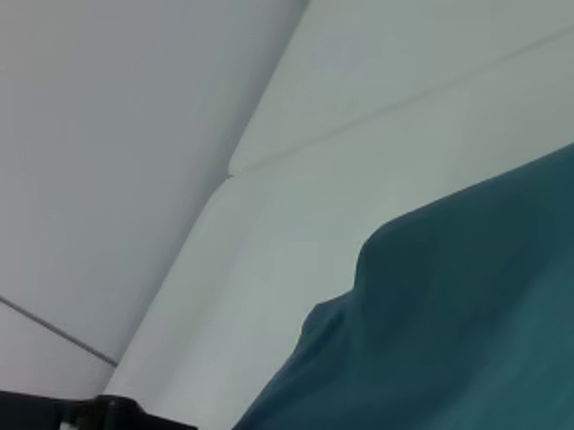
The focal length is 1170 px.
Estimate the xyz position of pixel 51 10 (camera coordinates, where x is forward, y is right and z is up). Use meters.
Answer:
(1.018, -0.198, 0.173)

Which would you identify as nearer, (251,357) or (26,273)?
(251,357)

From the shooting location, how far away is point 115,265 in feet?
3.336

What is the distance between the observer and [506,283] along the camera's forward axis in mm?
519

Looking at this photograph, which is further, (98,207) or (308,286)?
(98,207)

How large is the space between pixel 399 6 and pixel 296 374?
37.3 centimetres

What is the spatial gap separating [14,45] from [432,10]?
1.212 ft

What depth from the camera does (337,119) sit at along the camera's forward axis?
868mm

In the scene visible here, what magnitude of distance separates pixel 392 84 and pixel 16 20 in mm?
358

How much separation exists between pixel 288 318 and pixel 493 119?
185 millimetres

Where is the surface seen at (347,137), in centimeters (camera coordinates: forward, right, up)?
(83.2, 4.3, 5.5)

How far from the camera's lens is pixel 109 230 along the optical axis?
1019 millimetres

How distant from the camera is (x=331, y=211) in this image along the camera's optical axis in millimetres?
779

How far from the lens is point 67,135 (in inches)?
39.82

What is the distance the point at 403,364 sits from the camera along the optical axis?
552 mm

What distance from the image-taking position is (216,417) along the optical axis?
74.7 centimetres

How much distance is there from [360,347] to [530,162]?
0.127 m

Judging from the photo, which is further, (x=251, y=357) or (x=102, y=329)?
(x=102, y=329)

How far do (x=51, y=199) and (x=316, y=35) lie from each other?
26.6cm

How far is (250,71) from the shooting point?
109.5 centimetres

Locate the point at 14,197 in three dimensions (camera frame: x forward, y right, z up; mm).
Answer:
(986, -221, 14)
